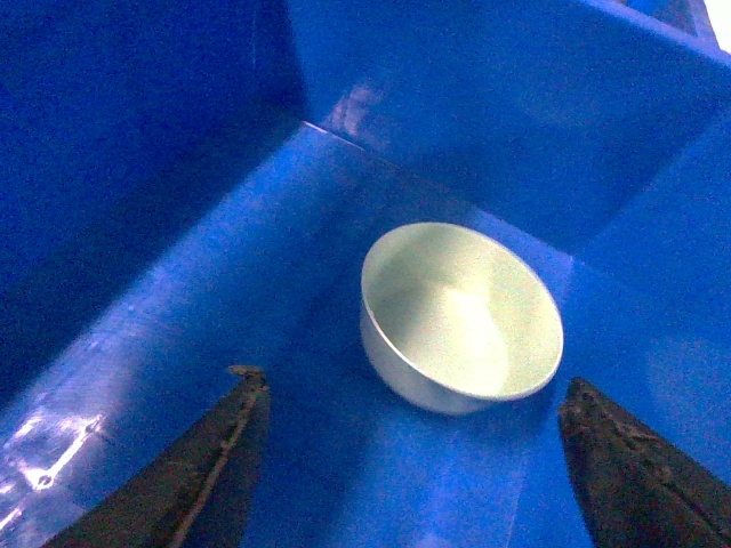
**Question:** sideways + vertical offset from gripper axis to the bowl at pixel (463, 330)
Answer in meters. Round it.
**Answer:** You'd move 0.05 m right and 0.11 m down.

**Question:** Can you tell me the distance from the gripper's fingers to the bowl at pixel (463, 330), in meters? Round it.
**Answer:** The gap is 0.21 m.

